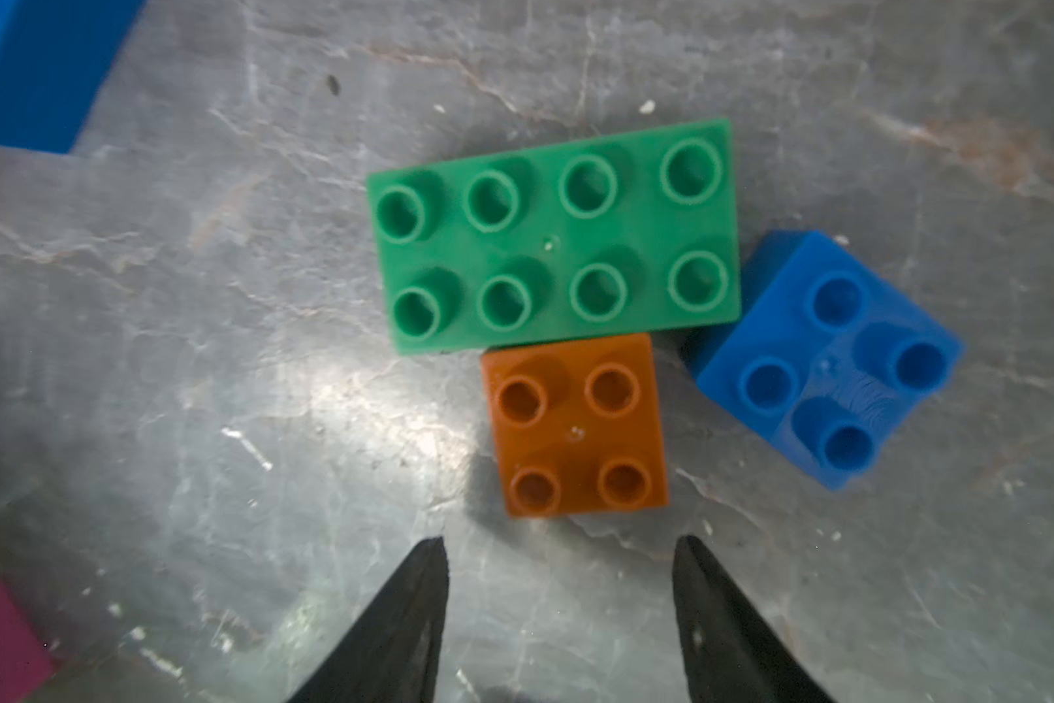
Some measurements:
From the camera's view, does the blue two-by-two brick seen at 832,358 sit to the right or to the left of the green two-by-four brick seen at 558,237? -> right
Someone wants to drag the orange two-by-two brick seen at 578,423 to the blue two-by-two brick seen at 832,358. Do they drag it right or left in the picture? -> right
Image-space vertical direction needed to move the green two-by-four brick seen at 558,237 onto the blue two-by-two brick seen at 832,358: up or down? -> down
Which direction on screen, down or up, brings the green two-by-four brick seen at 558,237 to the orange two-by-two brick seen at 578,423? -> down
Is the orange two-by-two brick seen at 578,423 slimmer than 2 cm? -> no
